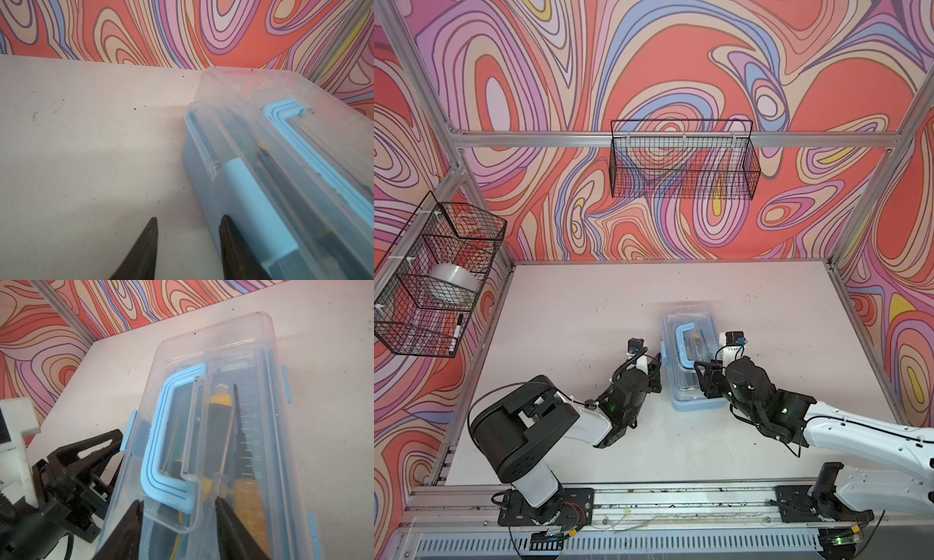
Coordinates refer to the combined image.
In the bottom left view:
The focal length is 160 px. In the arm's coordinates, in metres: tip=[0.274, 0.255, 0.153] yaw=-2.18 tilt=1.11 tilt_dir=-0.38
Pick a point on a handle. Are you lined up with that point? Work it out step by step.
Handle: pixel (154, 443)
Going straight down, the gripper lands at: (221, 520)
Offset right in the picture ≈ -0.029 m
Offset up in the picture ≈ 0.053 m
Picture right, in the arm's axes = (cos(yaw), sin(yaw)) = (cos(-2.18), sin(-2.18)) = (-0.572, -0.820)
Picture up, in the arm's axes = (-sin(yaw), cos(yaw)) = (0.820, -0.572)
Move = offset right · picture right + offset up · picture up = -0.029 · (-0.572, -0.820) + 0.053 · (0.820, -0.572) = (0.060, -0.007) m
New position = tip + move = (0.274, 0.255) + (0.060, -0.007) = (0.334, 0.248) m
Distance to move = √(0.060² + (-0.007)²) = 0.060 m
Lined up (within 0.02 m)? 0.060 ≥ 0.02, so no
